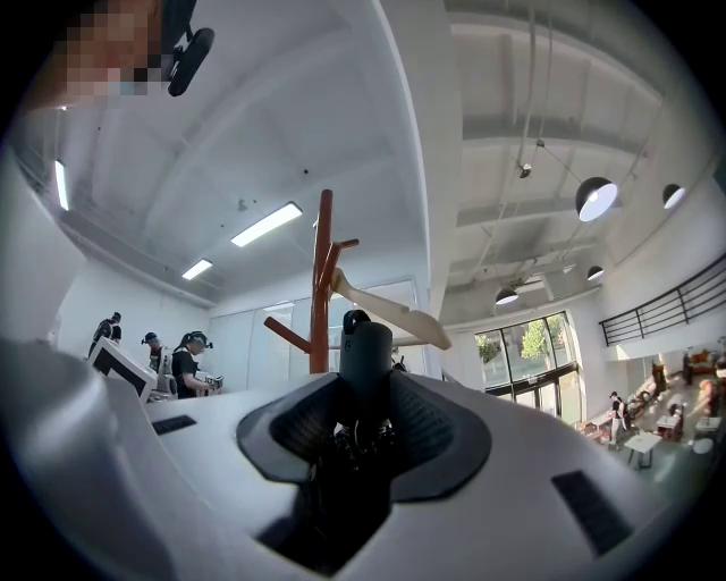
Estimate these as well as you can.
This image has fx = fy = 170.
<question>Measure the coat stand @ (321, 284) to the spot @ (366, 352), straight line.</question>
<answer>About 0.22 m.</answer>
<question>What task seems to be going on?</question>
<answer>The gripper is holding a dark object with a loop near a wooden stand with pegs, perhaps to hang it up.</answer>
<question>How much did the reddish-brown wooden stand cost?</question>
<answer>The photo doesn't show a price for the stand, so I can't tell.</answer>
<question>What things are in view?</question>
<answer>Gripper jaws, dark cylindrical object, brown wooden stand, pale wooden piece, ceiling lights, pendant lamps, people, windows, railing, tables</answer>
